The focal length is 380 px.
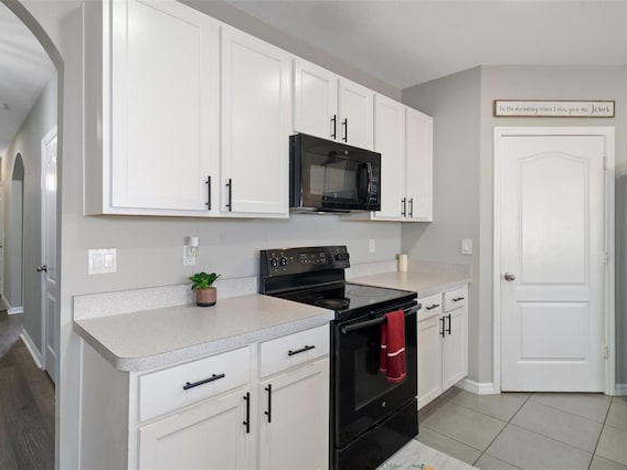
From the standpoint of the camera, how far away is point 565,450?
7.28 ft

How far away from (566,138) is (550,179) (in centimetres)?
33

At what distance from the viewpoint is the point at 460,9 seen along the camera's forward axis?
2.21 metres

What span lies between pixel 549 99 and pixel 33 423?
435 cm

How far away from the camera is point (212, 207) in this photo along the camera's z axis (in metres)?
1.76

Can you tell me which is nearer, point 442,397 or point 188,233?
point 188,233

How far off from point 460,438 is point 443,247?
1.44 m

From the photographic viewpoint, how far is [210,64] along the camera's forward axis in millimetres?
1734

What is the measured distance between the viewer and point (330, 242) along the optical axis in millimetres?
2797

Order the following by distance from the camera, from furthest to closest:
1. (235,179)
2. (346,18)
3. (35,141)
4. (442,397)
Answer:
(35,141), (442,397), (346,18), (235,179)

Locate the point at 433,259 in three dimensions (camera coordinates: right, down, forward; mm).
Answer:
(1021, 212, 3255)

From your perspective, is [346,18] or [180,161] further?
[346,18]

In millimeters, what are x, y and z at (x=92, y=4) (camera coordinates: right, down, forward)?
(-931, -968, 1610)

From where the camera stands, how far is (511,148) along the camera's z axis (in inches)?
117

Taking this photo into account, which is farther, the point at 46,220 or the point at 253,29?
the point at 46,220

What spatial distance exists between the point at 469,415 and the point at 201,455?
201cm

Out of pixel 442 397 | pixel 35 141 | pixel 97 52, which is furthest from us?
pixel 35 141

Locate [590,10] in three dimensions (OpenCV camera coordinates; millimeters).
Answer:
(1600, -1300, 2206)

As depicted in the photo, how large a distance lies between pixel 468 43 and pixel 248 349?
2464 millimetres

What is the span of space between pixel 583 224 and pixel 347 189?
6.40 ft

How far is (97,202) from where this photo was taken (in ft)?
5.06

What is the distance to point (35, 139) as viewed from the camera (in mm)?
3756

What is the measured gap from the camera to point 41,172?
11.1ft
